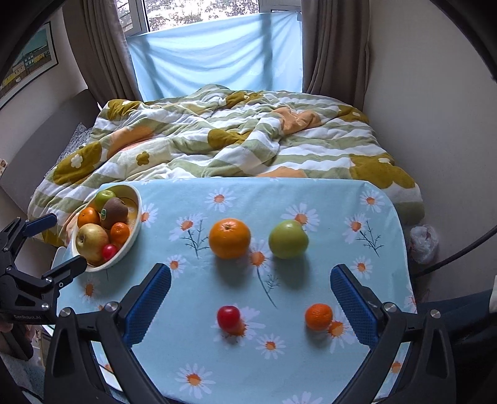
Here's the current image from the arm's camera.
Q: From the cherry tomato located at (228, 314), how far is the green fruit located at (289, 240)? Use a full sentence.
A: The cherry tomato located at (228, 314) and the green fruit located at (289, 240) sit about 12.0 centimeters from each other.
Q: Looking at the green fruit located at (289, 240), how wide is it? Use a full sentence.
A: The span of the green fruit located at (289, 240) from edge to edge is 5.0 centimeters.
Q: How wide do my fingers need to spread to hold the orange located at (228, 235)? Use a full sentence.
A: The span of the orange located at (228, 235) from edge to edge is 5.7 centimeters.
